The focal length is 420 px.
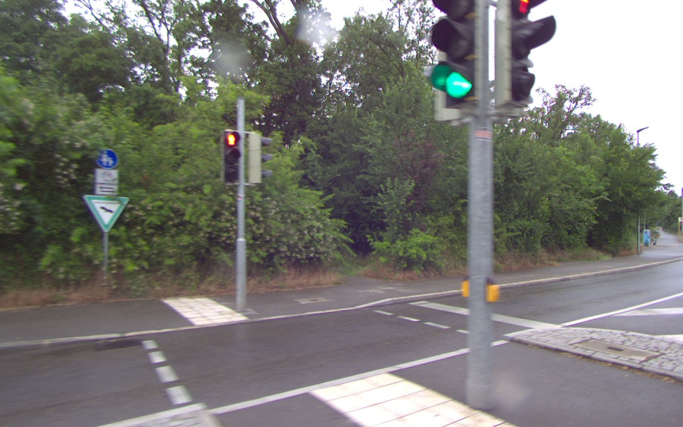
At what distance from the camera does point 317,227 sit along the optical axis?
11.9m

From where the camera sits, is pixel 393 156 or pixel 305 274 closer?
pixel 305 274

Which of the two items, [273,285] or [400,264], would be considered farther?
[400,264]

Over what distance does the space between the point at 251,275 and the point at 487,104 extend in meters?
8.52

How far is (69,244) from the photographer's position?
923cm

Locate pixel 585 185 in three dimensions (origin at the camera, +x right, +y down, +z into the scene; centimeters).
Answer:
(1452, -159, 2448)

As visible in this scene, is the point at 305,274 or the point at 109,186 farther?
the point at 305,274

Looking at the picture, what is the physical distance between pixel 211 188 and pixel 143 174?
164 cm

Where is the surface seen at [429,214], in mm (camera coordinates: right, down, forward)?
(3076, 35, 14549)

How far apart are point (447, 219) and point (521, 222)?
13.2ft

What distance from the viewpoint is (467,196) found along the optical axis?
3.32m

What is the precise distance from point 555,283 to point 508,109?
978 centimetres

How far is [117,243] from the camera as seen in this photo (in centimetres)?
939

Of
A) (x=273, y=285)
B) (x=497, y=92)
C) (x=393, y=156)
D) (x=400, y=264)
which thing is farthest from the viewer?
(x=393, y=156)

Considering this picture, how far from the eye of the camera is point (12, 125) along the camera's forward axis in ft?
27.2

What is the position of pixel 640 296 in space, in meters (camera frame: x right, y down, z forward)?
(6.60, 1.77, 9.05)

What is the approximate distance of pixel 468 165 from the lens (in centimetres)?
328

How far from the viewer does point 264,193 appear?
11.8 metres

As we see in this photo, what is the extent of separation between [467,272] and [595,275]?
1197 cm

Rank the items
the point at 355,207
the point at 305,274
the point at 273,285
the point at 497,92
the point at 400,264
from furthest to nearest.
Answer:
the point at 355,207, the point at 400,264, the point at 305,274, the point at 273,285, the point at 497,92

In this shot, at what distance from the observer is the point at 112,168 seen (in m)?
9.27

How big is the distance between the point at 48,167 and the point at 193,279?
3754 millimetres

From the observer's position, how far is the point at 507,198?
1710cm
